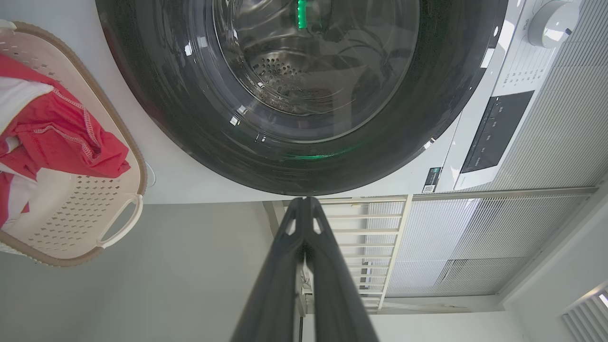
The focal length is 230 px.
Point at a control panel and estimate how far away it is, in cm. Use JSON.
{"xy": [494, 133], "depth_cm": 36.5}
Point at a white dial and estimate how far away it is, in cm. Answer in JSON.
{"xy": [546, 21], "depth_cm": 27.9}
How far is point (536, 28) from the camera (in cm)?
28.6
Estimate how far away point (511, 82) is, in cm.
32.3
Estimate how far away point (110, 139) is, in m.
0.321
